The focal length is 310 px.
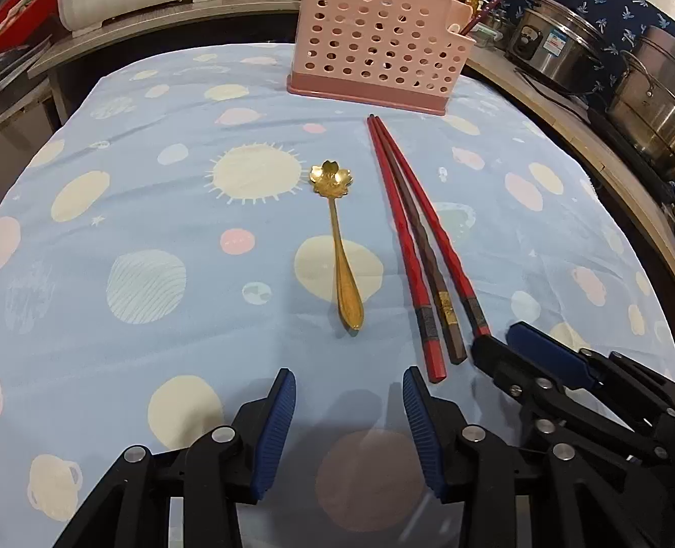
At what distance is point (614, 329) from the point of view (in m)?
0.185

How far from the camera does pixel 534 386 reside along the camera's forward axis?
0.329 feet

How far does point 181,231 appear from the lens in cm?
16.3

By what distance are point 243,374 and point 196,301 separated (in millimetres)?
44

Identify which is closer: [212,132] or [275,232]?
[275,232]

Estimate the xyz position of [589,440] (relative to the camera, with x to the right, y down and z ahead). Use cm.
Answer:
(8.7, 5.6, 7.0)

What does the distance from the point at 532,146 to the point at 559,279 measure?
0.247 metres

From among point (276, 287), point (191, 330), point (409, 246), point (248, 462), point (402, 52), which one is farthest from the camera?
point (402, 52)

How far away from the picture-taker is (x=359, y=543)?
9.2cm

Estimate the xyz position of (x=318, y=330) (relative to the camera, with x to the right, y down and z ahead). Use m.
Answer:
(-0.009, 0.027, 0.145)

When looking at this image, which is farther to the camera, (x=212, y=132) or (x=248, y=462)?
(x=212, y=132)

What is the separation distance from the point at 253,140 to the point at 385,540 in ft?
0.873

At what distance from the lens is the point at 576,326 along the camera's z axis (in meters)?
0.177

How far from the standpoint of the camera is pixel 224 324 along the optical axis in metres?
0.138

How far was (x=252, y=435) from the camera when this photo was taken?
77mm

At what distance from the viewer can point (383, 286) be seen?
166 mm

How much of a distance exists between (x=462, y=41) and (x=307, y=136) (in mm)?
206

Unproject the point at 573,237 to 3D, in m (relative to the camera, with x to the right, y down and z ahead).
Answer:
(0.229, -0.040, 0.240)

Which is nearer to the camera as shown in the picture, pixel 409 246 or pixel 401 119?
pixel 409 246

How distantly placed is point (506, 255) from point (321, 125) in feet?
0.604

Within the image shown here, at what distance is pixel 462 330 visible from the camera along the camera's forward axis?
159 mm

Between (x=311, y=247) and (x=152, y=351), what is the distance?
0.100 m

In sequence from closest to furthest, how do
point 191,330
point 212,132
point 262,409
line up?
point 262,409, point 191,330, point 212,132
